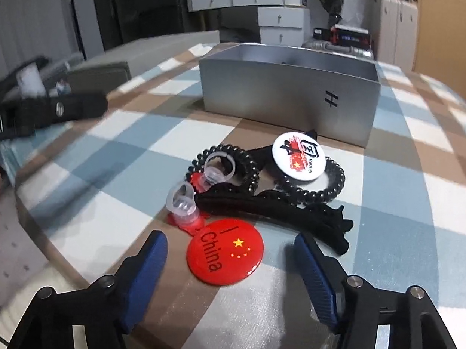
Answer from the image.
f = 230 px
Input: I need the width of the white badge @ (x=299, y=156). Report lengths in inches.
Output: 1.7 in
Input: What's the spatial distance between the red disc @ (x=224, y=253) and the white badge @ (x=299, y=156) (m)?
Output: 0.089 m
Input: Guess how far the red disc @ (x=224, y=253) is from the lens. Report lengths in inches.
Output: 4.6 in
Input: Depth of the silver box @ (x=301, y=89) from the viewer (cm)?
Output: 19.5 cm
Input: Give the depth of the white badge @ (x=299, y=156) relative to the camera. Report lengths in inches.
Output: 6.4 in
